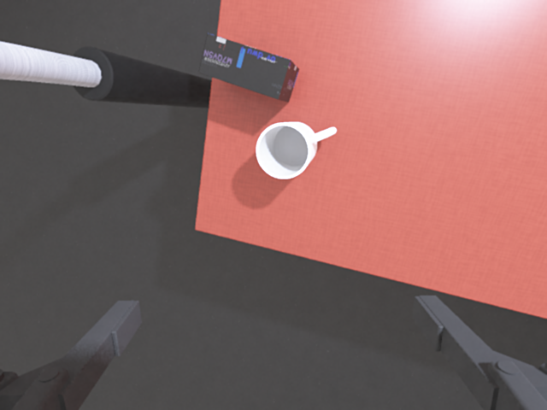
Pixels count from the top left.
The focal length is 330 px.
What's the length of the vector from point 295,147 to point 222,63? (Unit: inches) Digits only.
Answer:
6.9
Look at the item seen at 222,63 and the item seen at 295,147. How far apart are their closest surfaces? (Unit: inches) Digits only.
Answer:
1.2
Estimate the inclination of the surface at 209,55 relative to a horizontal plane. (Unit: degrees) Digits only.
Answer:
0
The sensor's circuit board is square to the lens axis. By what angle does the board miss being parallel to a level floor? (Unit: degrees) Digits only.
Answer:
19
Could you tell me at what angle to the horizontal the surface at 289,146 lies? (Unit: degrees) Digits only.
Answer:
0
